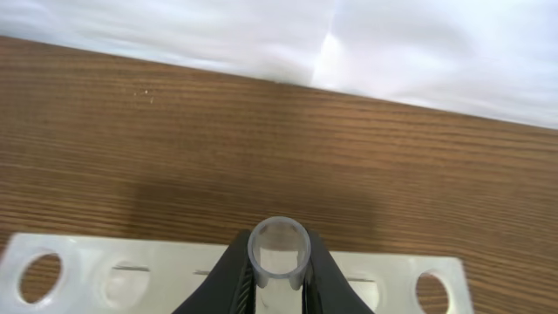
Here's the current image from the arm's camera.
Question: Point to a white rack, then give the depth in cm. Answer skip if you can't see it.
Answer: (132, 278), 19 cm

